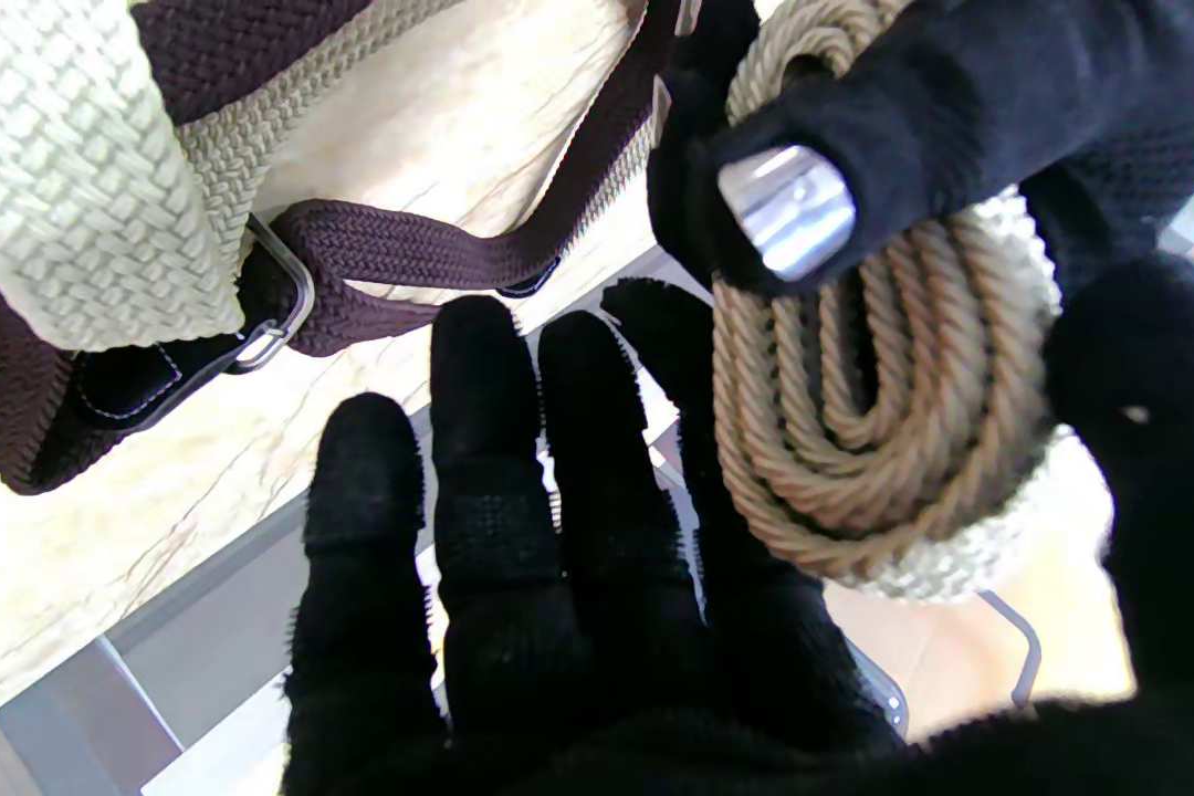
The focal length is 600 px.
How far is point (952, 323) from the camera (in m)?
0.08
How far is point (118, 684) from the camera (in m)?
0.32
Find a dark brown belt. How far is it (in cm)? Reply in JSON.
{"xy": [55, 401], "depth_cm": 15.6}
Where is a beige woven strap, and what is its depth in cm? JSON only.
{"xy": [871, 488], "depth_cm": 8.5}
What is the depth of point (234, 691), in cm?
33.3
